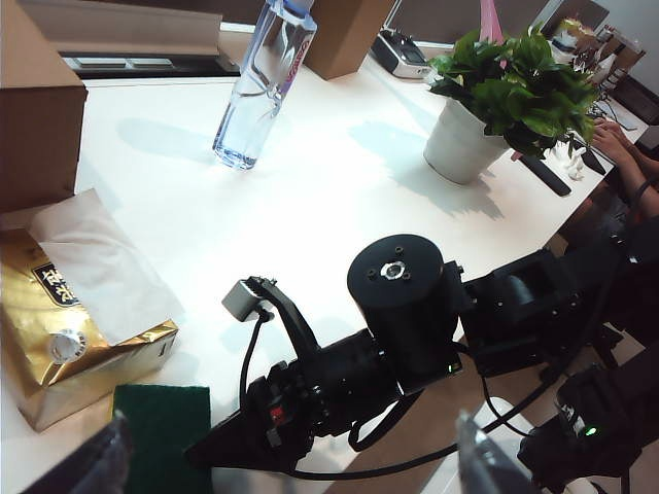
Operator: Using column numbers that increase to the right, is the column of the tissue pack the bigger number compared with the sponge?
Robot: no
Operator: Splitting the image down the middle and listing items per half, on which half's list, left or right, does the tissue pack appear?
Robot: left
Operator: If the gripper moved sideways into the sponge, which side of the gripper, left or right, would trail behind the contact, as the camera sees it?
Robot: right
